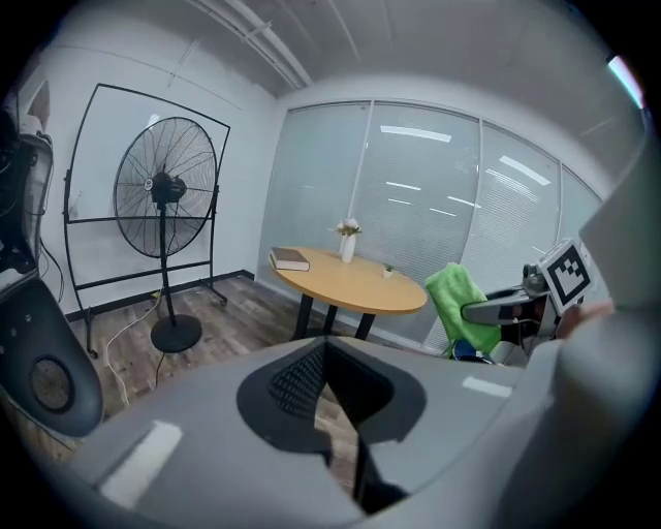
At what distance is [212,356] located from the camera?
2.777 ft

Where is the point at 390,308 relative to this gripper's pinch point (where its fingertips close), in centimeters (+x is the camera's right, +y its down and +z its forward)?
(23.0, 11.8, 45.3)

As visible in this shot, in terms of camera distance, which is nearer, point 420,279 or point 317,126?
point 420,279

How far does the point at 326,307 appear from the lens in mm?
1695

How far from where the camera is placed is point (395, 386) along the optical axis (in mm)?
51

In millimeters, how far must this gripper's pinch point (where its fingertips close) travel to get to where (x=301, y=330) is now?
985

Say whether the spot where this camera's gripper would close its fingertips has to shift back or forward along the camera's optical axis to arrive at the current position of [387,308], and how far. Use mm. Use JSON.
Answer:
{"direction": "forward", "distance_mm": 448}

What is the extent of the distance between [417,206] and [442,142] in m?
0.720

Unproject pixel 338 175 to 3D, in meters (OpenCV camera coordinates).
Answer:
(0.099, -0.918, 1.485)

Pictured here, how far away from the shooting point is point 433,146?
43.43 inches

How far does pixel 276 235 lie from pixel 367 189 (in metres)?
1.179

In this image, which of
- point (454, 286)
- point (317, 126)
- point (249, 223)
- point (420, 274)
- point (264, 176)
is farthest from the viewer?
point (249, 223)

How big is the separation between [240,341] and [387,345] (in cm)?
136.9

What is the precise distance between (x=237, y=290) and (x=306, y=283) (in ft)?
5.066

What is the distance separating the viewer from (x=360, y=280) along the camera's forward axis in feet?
2.650

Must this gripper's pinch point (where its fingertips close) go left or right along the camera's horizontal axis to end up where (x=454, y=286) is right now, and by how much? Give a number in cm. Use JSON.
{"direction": "right", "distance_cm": 18.9}

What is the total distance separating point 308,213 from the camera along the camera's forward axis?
1665 millimetres

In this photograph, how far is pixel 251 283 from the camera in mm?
1989

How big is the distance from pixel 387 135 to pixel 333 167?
0.651 metres

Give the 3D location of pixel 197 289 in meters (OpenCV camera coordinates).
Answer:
(-1.527, 0.305, 1.497)

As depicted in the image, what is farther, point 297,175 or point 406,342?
point 297,175

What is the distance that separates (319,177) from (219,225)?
1308 millimetres

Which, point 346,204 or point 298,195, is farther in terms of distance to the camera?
point 298,195

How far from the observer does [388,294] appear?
2.269 feet

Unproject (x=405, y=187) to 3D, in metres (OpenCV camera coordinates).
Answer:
(0.706, -0.704, 1.271)

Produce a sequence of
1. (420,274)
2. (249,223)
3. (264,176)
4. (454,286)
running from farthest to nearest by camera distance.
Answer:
(249,223) > (264,176) > (420,274) > (454,286)

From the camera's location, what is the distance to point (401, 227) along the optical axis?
1340mm
